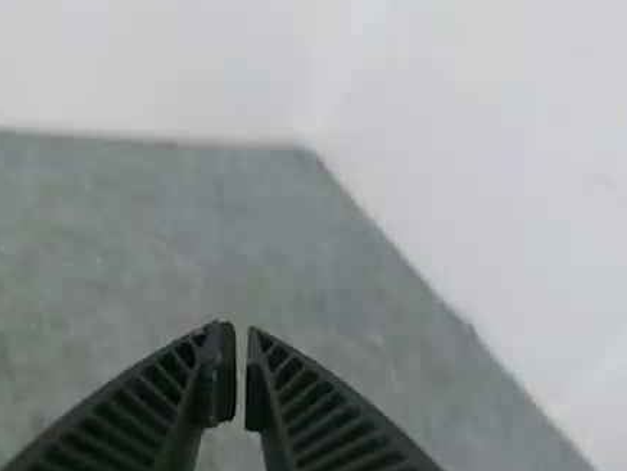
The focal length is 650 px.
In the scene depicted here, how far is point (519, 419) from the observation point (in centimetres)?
55.2

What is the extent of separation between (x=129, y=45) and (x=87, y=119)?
0.09 metres

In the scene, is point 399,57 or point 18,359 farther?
point 399,57

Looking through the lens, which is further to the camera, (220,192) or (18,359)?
(220,192)

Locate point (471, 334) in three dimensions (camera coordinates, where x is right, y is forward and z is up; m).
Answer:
(0.149, 0.624, -0.093)

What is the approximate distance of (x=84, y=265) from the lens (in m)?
0.48

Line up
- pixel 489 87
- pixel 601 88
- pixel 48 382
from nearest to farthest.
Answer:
pixel 48 382 → pixel 601 88 → pixel 489 87

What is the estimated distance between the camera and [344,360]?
51.8 cm

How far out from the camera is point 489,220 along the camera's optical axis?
61.7 centimetres

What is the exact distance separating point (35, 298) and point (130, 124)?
0.27 m

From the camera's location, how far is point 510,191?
0.60 metres

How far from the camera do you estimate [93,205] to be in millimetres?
540

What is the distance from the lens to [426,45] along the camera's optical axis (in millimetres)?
666

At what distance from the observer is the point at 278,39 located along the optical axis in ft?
2.21

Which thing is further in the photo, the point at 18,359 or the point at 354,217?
the point at 354,217

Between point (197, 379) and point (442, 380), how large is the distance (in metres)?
0.46

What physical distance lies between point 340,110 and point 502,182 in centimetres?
23.9

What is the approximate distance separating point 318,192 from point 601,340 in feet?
1.05

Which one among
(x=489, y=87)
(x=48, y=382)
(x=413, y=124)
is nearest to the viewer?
(x=48, y=382)

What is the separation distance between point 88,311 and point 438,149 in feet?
1.25

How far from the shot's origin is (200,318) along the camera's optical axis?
1.597ft

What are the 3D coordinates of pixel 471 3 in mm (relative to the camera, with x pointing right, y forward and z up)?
(149, 619, 219)

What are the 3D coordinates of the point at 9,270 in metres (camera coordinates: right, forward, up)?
(-0.211, 0.446, -0.025)
